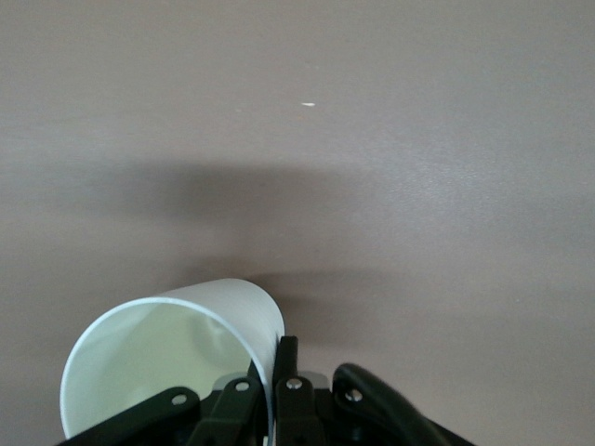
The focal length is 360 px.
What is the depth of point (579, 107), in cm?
19.2
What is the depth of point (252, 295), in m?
0.177
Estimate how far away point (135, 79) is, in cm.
20.4
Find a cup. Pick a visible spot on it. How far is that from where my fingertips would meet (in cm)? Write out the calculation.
Where the fingertips would meet: pixel (276, 355), depth ≈ 16.4 cm
Cup: pixel (189, 336), depth ≈ 18.8 cm
Ahead = object depth - fingertip depth = 18.8 - 16.4 = 2.4 cm
Right of the fingertips ≈ -4.7 cm
Down from the fingertips ≈ -0.1 cm
Total distance = √(ahead² + right² + down²) = √(2.4² + (-4.7)² + (-0.1)²) = 5.3 cm
